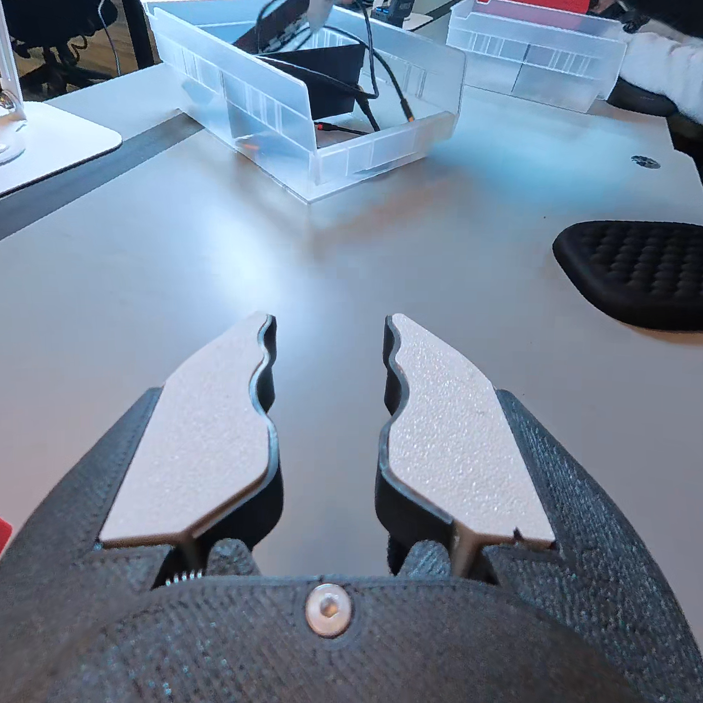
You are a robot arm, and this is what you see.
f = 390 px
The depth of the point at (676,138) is 0.80 m.
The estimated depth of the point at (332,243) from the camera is 0.34 m.
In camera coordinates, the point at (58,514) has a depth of 0.06 m.
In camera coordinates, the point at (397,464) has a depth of 0.08 m.
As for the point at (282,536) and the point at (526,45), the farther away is the point at (526,45).
